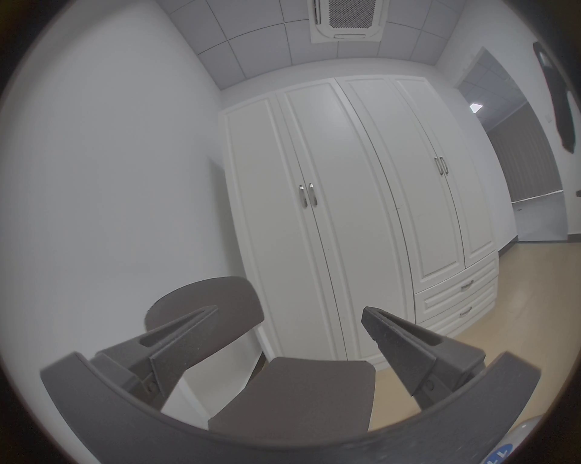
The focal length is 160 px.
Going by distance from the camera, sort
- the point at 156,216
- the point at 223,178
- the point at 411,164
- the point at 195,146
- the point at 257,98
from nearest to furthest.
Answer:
the point at 156,216 < the point at 411,164 < the point at 257,98 < the point at 195,146 < the point at 223,178

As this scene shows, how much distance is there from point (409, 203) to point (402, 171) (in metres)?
0.167

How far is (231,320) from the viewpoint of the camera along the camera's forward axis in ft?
1.374

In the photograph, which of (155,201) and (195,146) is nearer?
(155,201)

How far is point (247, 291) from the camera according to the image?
52.5cm

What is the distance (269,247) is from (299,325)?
411 millimetres

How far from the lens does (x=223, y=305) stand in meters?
0.416

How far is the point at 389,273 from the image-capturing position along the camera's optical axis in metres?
0.651

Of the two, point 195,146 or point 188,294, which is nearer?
point 188,294

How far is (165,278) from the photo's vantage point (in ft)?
1.655

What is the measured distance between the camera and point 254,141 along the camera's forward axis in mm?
753

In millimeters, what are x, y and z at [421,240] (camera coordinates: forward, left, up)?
(633, -644, -38)

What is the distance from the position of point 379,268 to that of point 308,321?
16.56 inches

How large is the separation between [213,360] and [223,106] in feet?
6.614

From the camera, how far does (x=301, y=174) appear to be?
715 mm

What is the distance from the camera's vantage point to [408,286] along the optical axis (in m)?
0.634

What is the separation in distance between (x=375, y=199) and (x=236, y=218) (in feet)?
2.192

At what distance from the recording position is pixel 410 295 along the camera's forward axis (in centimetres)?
63.0

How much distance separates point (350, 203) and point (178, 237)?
809mm

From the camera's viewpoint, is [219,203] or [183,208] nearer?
[183,208]

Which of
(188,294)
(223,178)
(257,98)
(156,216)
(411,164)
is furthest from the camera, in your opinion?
(223,178)

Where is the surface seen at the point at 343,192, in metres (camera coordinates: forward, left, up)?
(0.690, -0.244, 0.185)

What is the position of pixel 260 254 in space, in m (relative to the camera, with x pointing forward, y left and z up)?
(0.728, 0.139, -0.106)
